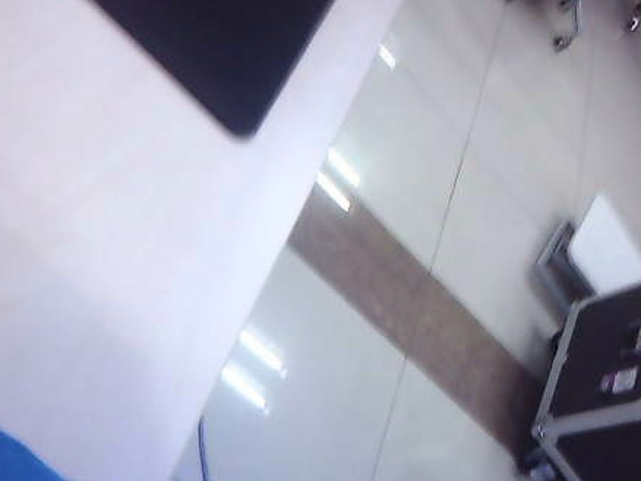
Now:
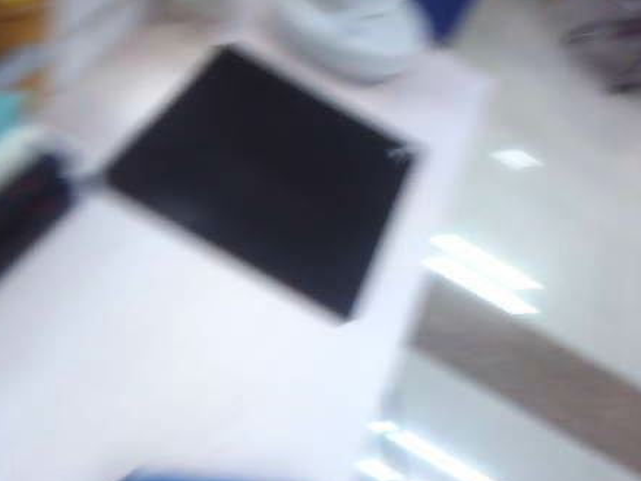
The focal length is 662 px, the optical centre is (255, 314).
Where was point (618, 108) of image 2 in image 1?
[507, 17]
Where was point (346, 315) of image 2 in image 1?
[239, 131]
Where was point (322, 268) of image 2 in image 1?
[222, 47]
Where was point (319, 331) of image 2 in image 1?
[206, 140]
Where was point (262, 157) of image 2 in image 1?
out of view
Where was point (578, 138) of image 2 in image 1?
[466, 35]
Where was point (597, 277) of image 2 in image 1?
[449, 184]
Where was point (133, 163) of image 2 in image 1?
out of view
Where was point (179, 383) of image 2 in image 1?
out of view
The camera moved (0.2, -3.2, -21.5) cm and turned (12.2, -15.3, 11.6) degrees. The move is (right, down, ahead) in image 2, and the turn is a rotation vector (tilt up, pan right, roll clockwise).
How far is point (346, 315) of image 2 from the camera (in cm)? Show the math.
Match in image 1: (239, 131)
Lens distortion: small
Without the rotation = (239, 131) rotated by (-12.2, 15.3, -11.6) degrees = (393, 263)
Disparity in y = 263 - 315 = -52 px
Pixels from centre = 263 - 314 = -51 px
Depth = (focal length × move down - pixels from centre × move ahead) / disparity = (662 × (-3.2) - (-51) × (-21.5)) / (-52) = (-2118.4 - 1096.5) / (-52) = -3214.9 / (-52) = 61.8 cm
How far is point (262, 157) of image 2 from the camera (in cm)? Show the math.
Match in image 1: out of view, so can't triangulate
Estimated depth ≈ 69.2 cm
